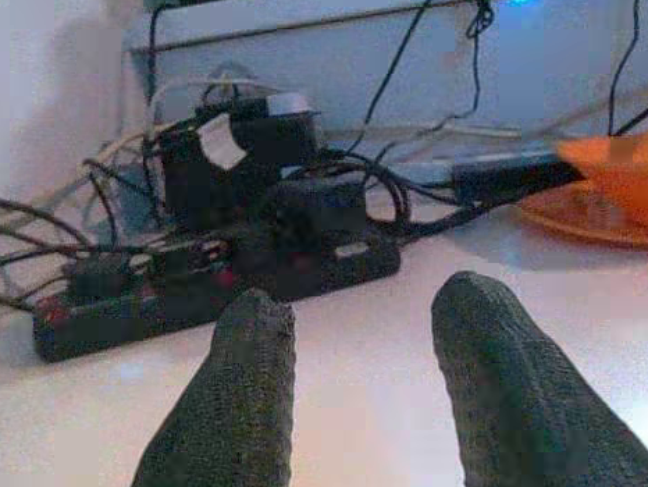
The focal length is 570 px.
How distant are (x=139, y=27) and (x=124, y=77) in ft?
0.20

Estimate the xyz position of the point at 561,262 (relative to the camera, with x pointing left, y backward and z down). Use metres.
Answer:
(-0.164, -0.387, 0.014)

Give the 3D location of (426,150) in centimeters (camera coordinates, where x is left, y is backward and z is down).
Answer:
(-11.2, -62.5, -10.0)

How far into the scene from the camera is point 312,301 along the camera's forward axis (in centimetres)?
37.8

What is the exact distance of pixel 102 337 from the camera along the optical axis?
1.098ft

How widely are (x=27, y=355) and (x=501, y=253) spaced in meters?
0.33

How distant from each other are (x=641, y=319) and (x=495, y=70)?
368 millimetres

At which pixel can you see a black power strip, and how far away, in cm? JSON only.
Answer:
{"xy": [212, 295], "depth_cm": 35.8}

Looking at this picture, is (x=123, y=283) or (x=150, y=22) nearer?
(x=123, y=283)

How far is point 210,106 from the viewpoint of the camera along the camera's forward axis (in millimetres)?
587

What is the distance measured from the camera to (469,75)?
0.60 m

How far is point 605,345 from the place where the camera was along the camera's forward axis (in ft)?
0.90

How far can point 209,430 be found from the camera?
0.212 feet

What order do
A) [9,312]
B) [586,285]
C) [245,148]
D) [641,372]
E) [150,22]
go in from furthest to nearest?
[150,22] → [245,148] → [9,312] → [586,285] → [641,372]

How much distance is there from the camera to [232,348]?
8.0 centimetres

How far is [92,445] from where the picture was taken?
0.24m

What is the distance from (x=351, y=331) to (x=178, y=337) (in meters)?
0.11

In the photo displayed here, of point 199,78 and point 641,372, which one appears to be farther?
point 199,78
